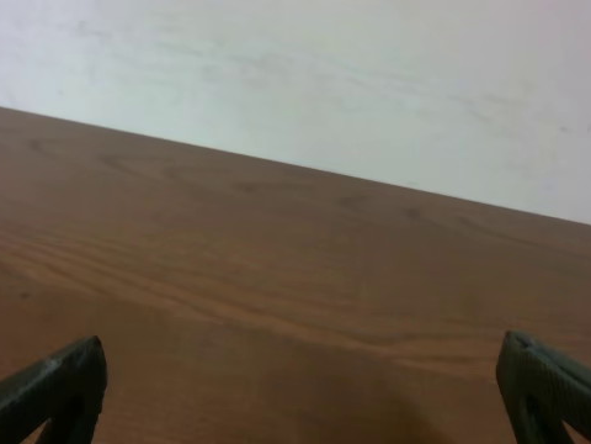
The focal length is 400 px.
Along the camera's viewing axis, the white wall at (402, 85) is 21.1 inches out.
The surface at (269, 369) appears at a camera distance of 11.5 inches.
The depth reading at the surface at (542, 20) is 19.0 inches.
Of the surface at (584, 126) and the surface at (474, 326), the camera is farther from the surface at (584, 126).
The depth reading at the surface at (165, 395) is 10.4 inches.
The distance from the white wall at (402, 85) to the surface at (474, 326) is 12.9 inches.
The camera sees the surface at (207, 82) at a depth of 22.5 inches.
